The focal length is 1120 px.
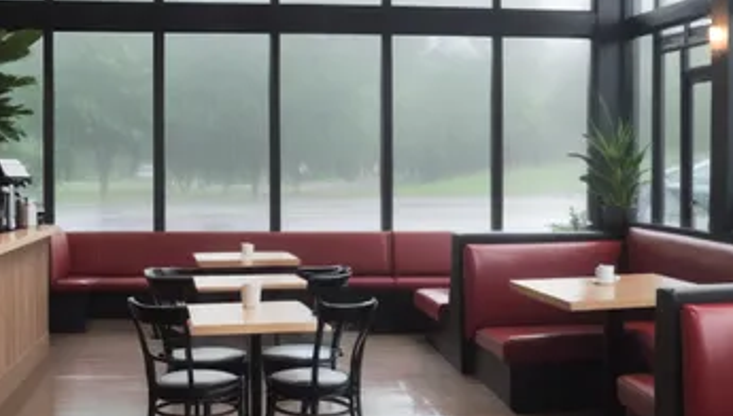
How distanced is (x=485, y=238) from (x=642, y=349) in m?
1.50

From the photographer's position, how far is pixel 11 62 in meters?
9.52

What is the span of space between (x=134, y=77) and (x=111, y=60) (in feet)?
0.78

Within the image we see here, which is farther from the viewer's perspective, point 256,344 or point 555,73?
point 555,73

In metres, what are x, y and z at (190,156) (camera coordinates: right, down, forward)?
(-1.52, -0.46, 10.08)

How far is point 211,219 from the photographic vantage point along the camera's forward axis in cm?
1012

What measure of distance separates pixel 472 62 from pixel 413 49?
549 mm

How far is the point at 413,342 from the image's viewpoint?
8970 millimetres

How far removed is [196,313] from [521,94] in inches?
217

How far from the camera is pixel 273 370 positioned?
609 cm

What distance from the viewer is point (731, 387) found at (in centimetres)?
401

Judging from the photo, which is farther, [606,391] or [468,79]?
[468,79]

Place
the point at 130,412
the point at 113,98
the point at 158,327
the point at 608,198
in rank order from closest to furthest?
the point at 158,327 < the point at 130,412 < the point at 608,198 < the point at 113,98

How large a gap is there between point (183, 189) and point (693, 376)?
677cm

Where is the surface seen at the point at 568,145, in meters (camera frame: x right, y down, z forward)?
(1.86, -0.58, 10.23)

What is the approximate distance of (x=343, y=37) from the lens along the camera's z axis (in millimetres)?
10016

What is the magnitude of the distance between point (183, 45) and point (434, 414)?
482 centimetres

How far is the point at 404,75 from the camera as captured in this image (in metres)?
10.1

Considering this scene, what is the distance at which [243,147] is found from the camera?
10.1 m

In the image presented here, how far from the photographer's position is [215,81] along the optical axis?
10.0 metres

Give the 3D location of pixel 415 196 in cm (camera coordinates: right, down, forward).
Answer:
(45, -11, 1018)

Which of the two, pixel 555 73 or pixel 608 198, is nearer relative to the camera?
pixel 608 198

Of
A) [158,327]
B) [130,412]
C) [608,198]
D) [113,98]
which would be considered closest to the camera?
[158,327]
